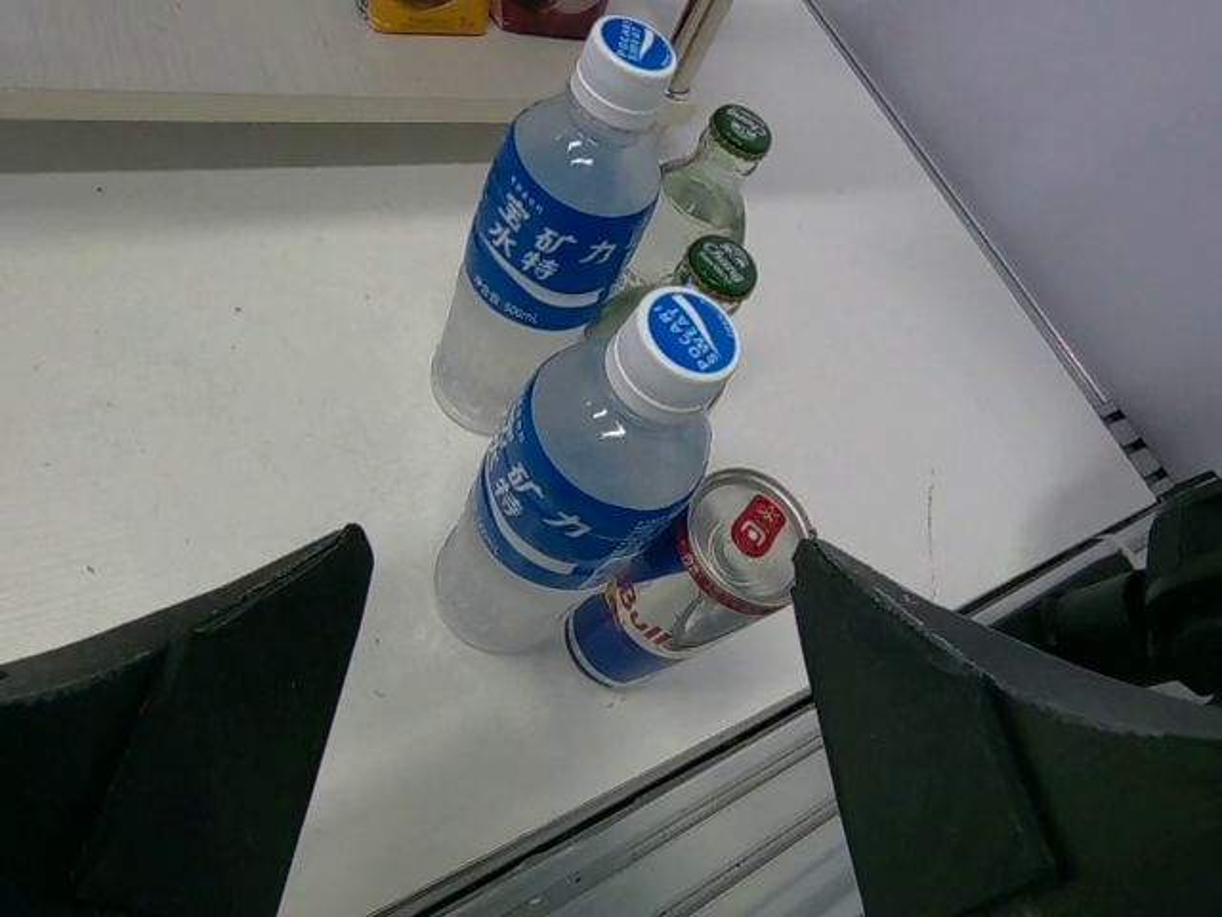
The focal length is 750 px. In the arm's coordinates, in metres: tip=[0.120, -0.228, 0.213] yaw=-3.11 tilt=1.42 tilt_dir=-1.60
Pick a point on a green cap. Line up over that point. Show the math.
Green cap: at (736, 125)
Going straight down, the gripper lands at: (404, 728)
Offset right in the image ≈ 0.073 m
Offset up in the image ≈ 0.215 m
Image right, in the arm's axes = (cos(yaw), sin(yaw)) = (cos(-3.11), sin(-3.11)) = (-1.000, -0.032)
Image up, in the arm's axes = (-sin(yaw), cos(yaw)) = (0.032, -1.000)
Move = offset right * image right + offset up * image up = 0.073 * (-1.000, -0.032) + 0.215 * (0.032, -1.000) = (-0.066, -0.217) m
Goal = tip + move = (0.120, -0.228) + (-0.066, -0.217) = (0.054, -0.445) m
Length of the move = sqrt((-0.066)^2 + (-0.217)^2) = 0.227 m
Already lined up (within 0.02 m)? 0.227 >= 0.02, so no
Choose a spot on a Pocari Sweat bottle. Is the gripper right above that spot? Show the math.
Pocari Sweat bottle: at (575, 180)
Going straight down, the gripper lands at: (404, 728)
Offset right in the image ≈ 0.007 m
Offset up in the image ≈ 0.155 m
Image right, in the arm's axes = (cos(yaw), sin(yaw)) = (cos(-3.11), sin(-3.11)) = (-1.000, -0.032)
Image up, in the arm's axes = (-sin(yaw), cos(yaw)) = (0.032, -1.000)
Move = offset right * image right + offset up * image up = 0.007 * (-1.000, -0.032) + 0.155 * (0.032, -1.000) = (-0.002, -0.155) m
Goal = tip + move = (0.120, -0.228) + (-0.002, -0.155) = (0.118, -0.383) m
Length of the move = sqrt((-0.002)^2 + (-0.155)^2) = 0.155 m
Lined up (within 0.02 m)? 0.155 >= 0.02, so no
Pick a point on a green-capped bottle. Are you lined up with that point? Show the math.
Green-capped bottle: at (718, 268)
Going straight down, the gripper lands at: (404, 728)
Offset right in the image ≈ 0.061 m
Offset up in the image ≈ 0.132 m
Image right, in the arm's axes = (cos(yaw), sin(yaw)) = (cos(-3.11), sin(-3.11)) = (-1.000, -0.032)
Image up, in the arm's axes = (-sin(yaw), cos(yaw)) = (0.032, -1.000)
Move = offset right * image right + offset up * image up = 0.061 * (-1.000, -0.032) + 0.132 * (0.032, -1.000) = (-0.057, -0.134) m
Goal = tip + move = (0.120, -0.228) + (-0.057, -0.134) = (0.063, -0.362) m
Length of the move = sqrt((-0.057)^2 + (-0.134)^2) = 0.146 m
Lined up (within 0.02 m)? 0.146 >= 0.02, so no
